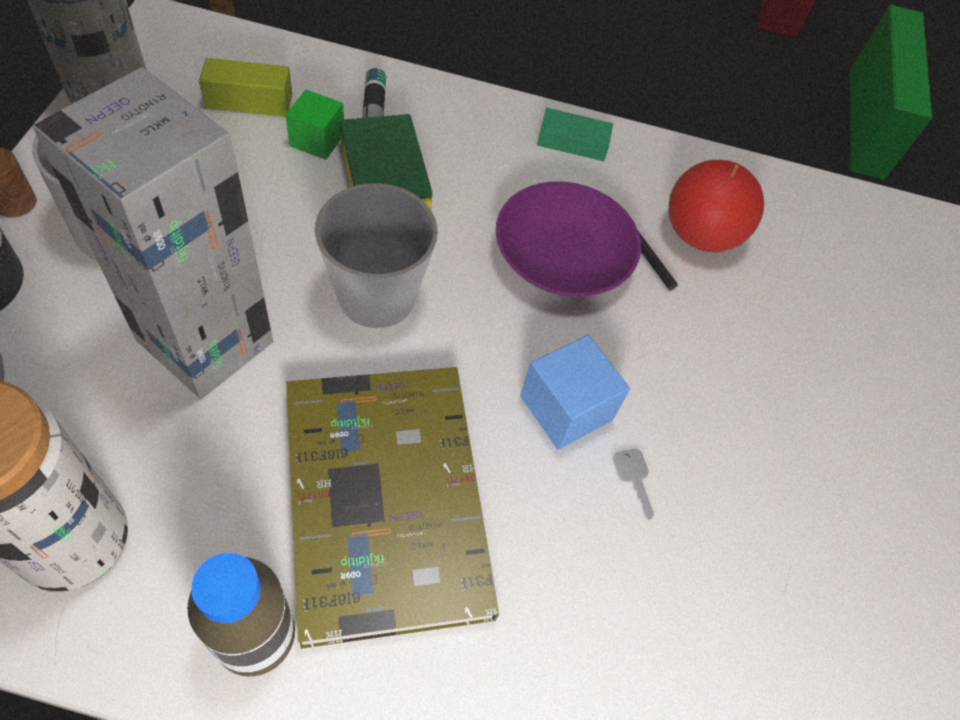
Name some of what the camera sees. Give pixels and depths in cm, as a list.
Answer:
- box [164,224]: 40.5 cm
- key [635,475]: 54.3 cm

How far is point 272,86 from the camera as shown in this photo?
2.162 ft

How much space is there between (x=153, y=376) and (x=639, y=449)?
0.340 meters

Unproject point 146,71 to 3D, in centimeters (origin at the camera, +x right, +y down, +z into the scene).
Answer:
(-17.5, -15.2, 41.7)

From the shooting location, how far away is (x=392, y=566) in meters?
0.477

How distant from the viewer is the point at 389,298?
21.40 inches

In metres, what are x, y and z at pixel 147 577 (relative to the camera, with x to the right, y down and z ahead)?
(-0.199, 0.130, 0.476)

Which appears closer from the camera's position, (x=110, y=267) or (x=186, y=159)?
(x=186, y=159)

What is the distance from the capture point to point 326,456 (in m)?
0.509

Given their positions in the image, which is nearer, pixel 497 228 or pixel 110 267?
pixel 110 267

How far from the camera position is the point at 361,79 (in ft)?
2.368

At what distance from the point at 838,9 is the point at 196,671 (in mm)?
2701

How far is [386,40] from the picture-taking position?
7.083 feet

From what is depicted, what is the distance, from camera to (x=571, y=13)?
2.310m

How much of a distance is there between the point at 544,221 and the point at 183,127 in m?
0.322

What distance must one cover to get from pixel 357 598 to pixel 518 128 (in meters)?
0.438

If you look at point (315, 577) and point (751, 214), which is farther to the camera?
point (751, 214)

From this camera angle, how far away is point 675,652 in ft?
1.598
